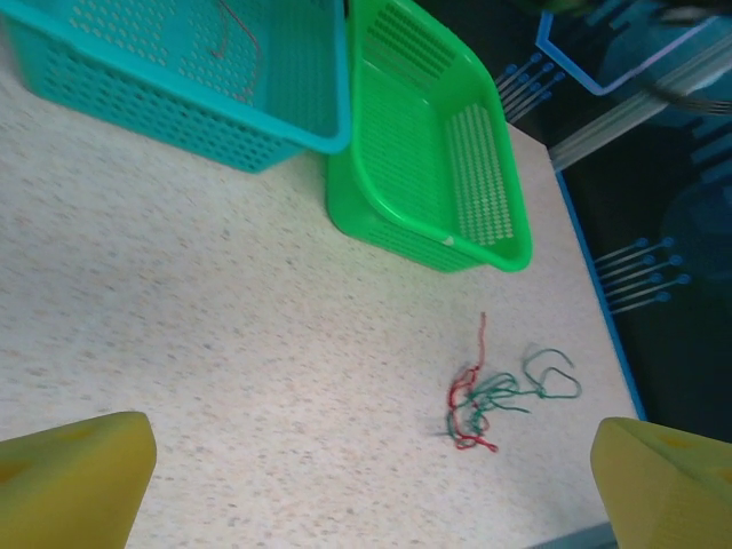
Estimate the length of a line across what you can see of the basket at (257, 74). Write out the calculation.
True span ~ 24.6 cm
Edges: (26, 85), (347, 85)
Apparent span = 347 - 26 = 321 px
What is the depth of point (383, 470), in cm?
39.4
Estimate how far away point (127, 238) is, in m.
0.34
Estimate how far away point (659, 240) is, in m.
0.81
